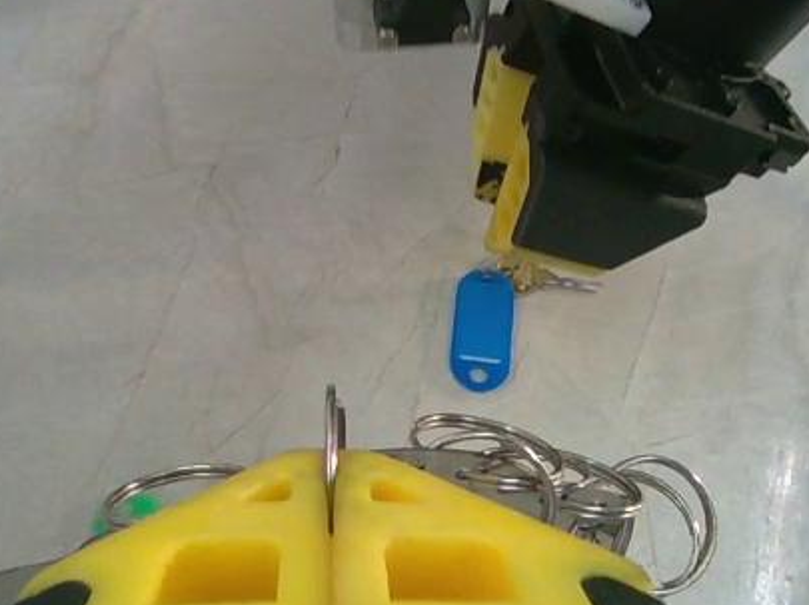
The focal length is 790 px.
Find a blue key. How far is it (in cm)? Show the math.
Location: (482, 356)
Edge pixels: (455, 328), (514, 333)
Apparent span = √((514 - 455)² + (333 - 328)²) = 59 px
Physical span ≈ 2.2 cm
Distance = focal length · physical span / apparent span = 790 · 2.2 / 59 = 29.5 cm
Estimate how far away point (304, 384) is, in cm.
28.5
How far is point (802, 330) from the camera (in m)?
0.294
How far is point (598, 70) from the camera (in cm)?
20.3
